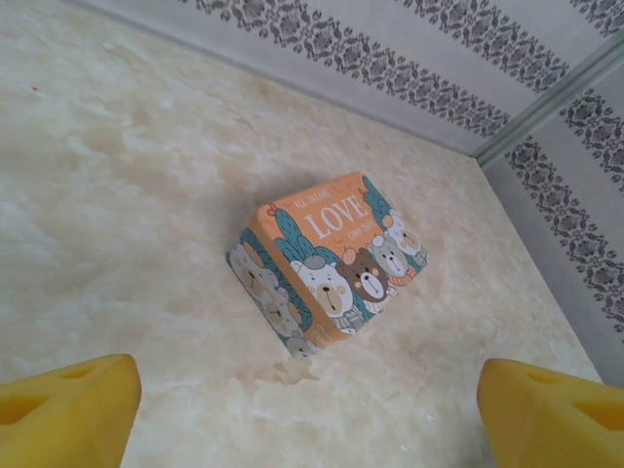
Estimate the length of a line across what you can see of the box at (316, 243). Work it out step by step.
Physical size ≈ 12.8 cm
Edge pixels: (284, 198), (370, 319)
Size in the image = sqrt((370 - 284)^2 + (319 - 198)^2) = 148 px
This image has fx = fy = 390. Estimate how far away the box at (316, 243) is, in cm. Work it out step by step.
Distance from the camera = focal length * physical size / size in the image = 390 * 12.8 / 148 = 33.7 cm
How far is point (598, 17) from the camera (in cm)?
66.5
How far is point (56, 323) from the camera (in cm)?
26.0
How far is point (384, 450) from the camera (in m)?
0.342
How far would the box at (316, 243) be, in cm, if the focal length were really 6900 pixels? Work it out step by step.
Distance from the camera = focal length * physical size / size in the image = 6900 * 12.8 / 148 = 596.8 cm
